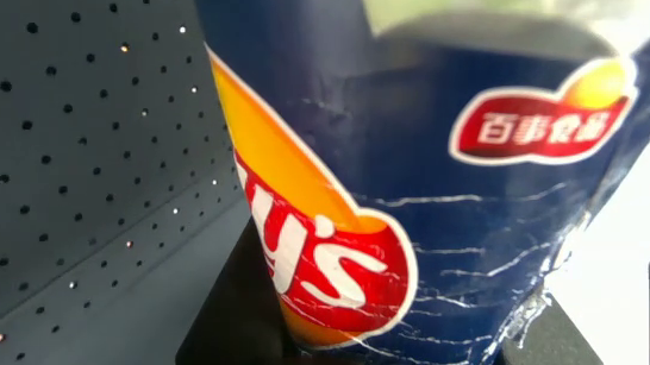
1. Out of the spot at pixel x=4, y=83 and the spot at pixel x=182, y=18, which is closer in?
The spot at pixel x=4, y=83.
2. What's the camera's distance to the spot at pixel x=105, y=85?
26.3cm.
3. How far do you reckon the spot at pixel x=185, y=75 is from the spot at pixel x=105, y=85?
6.6cm.
4. What is the depth value of the spot at pixel x=185, y=75?
31.6cm.
